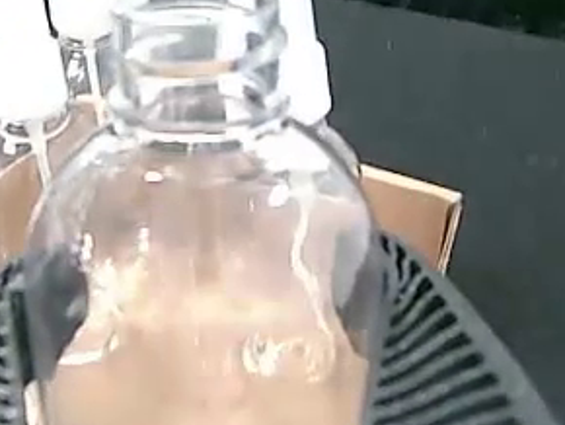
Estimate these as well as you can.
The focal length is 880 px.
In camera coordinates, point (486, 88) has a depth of 40.1 cm.
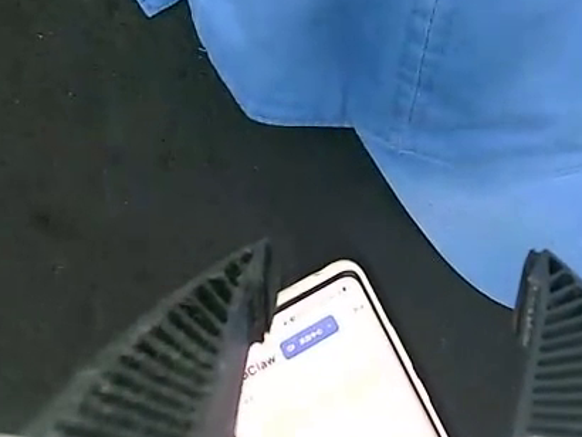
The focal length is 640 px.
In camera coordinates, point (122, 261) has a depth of 24.2 cm.
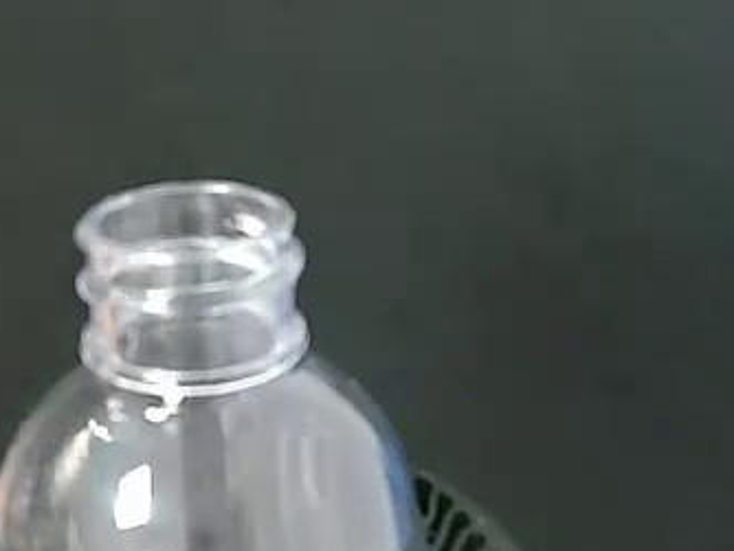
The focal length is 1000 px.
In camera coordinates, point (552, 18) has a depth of 34.4 cm.
